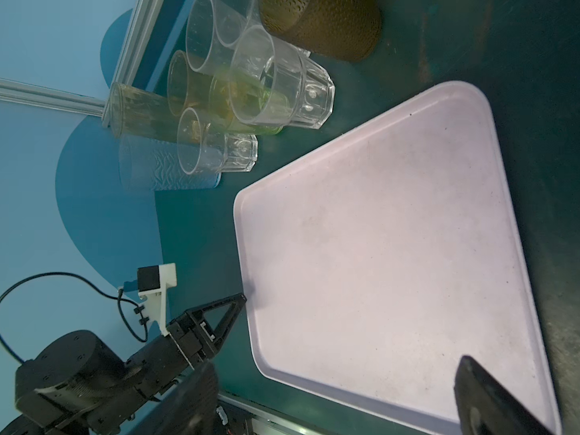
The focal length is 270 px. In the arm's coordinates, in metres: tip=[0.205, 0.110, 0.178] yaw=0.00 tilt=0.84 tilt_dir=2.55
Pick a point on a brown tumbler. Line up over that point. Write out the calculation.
Brown tumbler: at (334, 28)
Going straight down, the gripper lands at: (468, 279)
Error right in the image ≈ -0.087 m
Error up in the image ≈ 0.193 m
Image right, in the arm's axes = (cos(yaw), sin(yaw)) = (cos(0.00), sin(0.00)) = (1.000, 0.000)
Image up, in the arm's axes = (-sin(yaw), cos(yaw)) = (0.000, 1.000)
Move = error right × image right + error up × image up = -0.087 × (1.000, 0.000) + 0.193 × (0.000, 1.000) = (-0.087, 0.193) m
Target = tip + move = (0.205, 0.110) + (-0.087, 0.193) = (0.118, 0.303) m
Distance to move = √((-0.087)² + 0.193²) = 0.212 m
Lined up before moving (within 0.02 m)? 0.212 ≥ 0.02, so no
